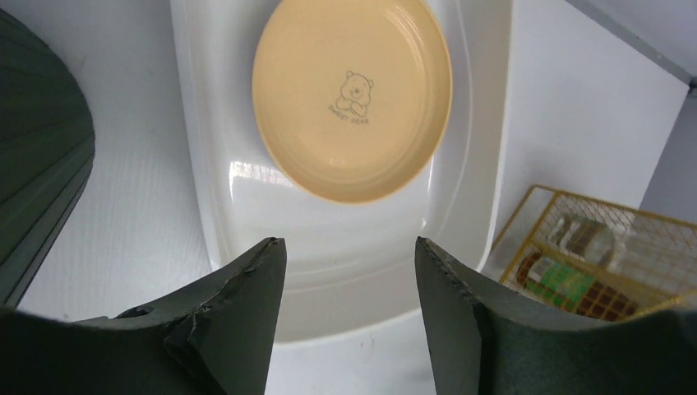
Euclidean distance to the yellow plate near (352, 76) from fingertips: 22.2 cm.
